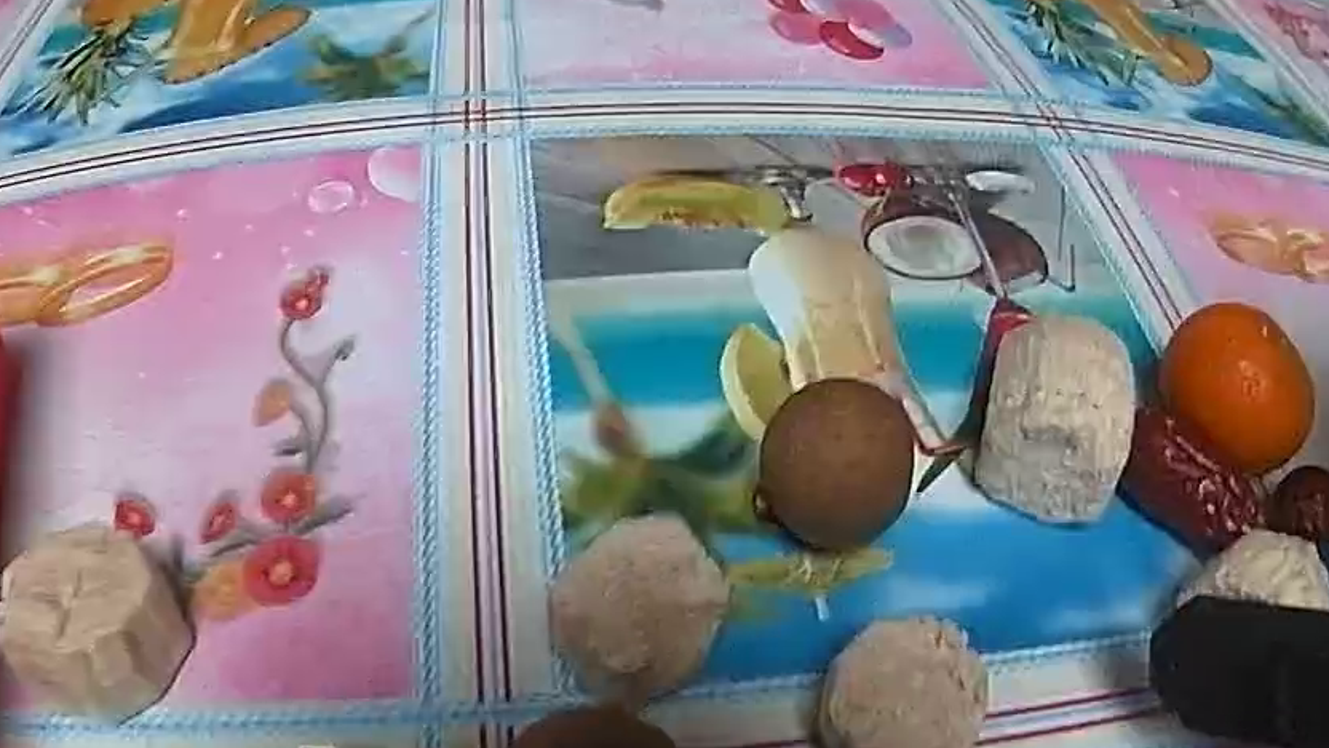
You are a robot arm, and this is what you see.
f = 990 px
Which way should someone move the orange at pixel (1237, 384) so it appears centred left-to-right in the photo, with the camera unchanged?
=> left
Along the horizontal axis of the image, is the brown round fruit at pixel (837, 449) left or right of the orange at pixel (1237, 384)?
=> left
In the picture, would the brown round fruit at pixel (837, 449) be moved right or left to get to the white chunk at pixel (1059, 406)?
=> right
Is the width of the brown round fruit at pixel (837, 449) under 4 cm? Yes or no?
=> yes
